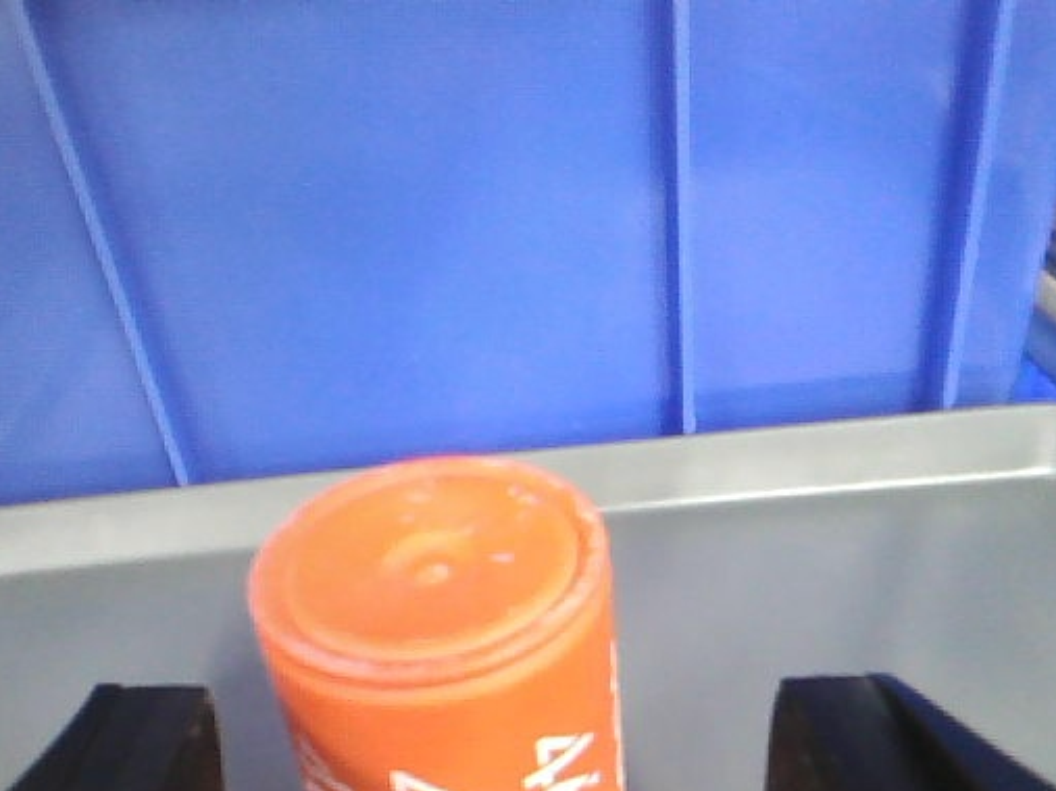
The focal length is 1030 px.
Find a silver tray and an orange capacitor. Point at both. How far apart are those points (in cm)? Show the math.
Silver tray: at (859, 540), depth ≈ 25.4 cm
Orange capacitor: at (442, 710), depth ≈ 11.3 cm
Gap in the image plane ≈ 9.7 cm
Depth gap = 25.4 − 11.3 = 14.1 cm
Distance = √(gap in the image plane² + depth gap²) = √(9.7² + 14.1²) = 17.1 cm
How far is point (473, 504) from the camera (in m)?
0.139
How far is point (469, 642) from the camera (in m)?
0.117
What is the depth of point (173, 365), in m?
0.273
